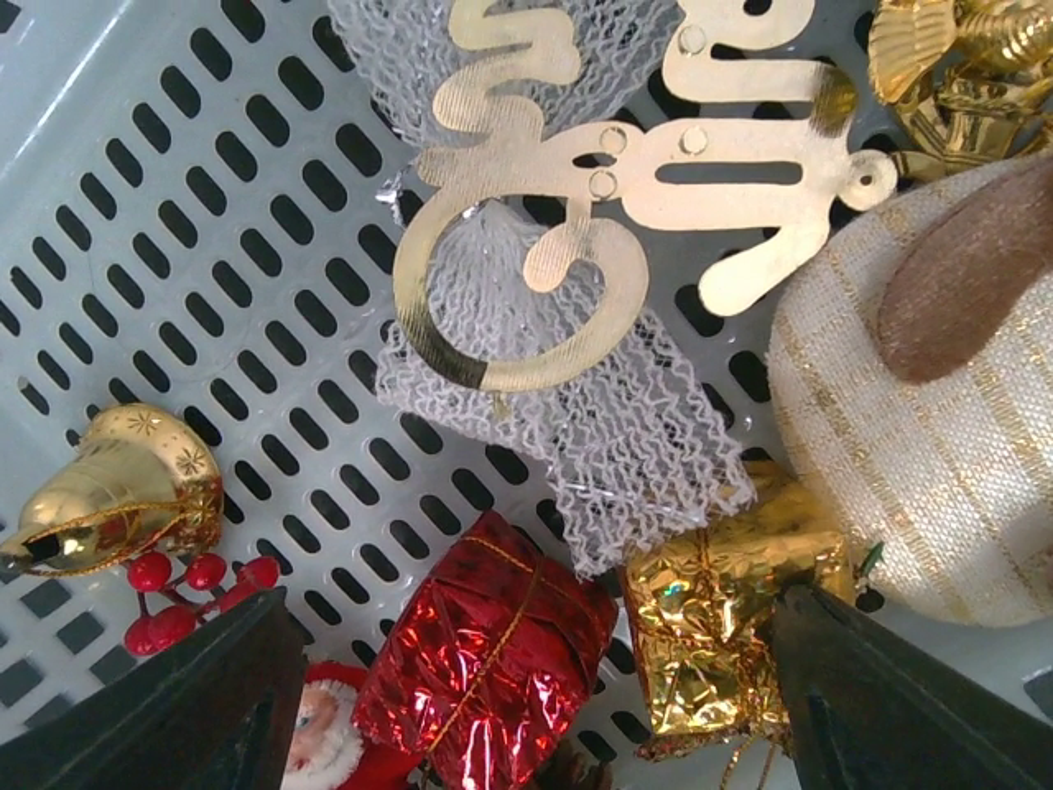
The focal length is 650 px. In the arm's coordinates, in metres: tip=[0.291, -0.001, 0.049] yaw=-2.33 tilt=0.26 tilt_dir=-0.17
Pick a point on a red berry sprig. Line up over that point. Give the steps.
Red berry sprig: at (152, 634)
Going straight down, the gripper lands at: (551, 566)
Gap right in the image ≈ -0.078 m
Gap up in the image ≈ -0.019 m
Image right, in the arm's axes = (cos(yaw), sin(yaw)) = (cos(-2.33), sin(-2.33)) = (-0.688, -0.725)
Image up, in the arm's axes = (-sin(yaw), cos(yaw)) = (0.725, -0.688)
Move = gap right × image right + gap up × image up = -0.078 × (-0.688, -0.725) + (-0.019) × (0.725, -0.688) = (0.040, 0.070) m
New position = tip + move = (0.291, -0.001) + (0.040, 0.070) = (0.331, 0.069) m
Length of the move = √(0.040² + 0.070²) = 0.081 m
Lined up before moving (within 0.02 m)? 0.081 ≥ 0.02, so no
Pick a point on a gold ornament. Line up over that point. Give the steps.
Gold ornament: at (140, 486)
Going straight down, the gripper lands at: (551, 566)
Gap right in the image ≈ -0.083 m
Gap up in the image ≈ 0.009 m
Image right, in the arm's axes = (cos(yaw), sin(yaw)) = (cos(-2.33), sin(-2.33)) = (-0.688, -0.725)
Image up, in the arm's axes = (-sin(yaw), cos(yaw)) = (0.725, -0.688)
Move = gap right × image right + gap up × image up = -0.083 × (-0.688, -0.725) + 0.009 × (0.725, -0.688) = (0.064, 0.054) m
New position = tip + move = (0.291, -0.001) + (0.064, 0.054) = (0.355, 0.053) m
Length of the move = √(0.064² + 0.054²) = 0.084 m
Lined up before moving (within 0.02 m)? 0.084 ≥ 0.02, so no
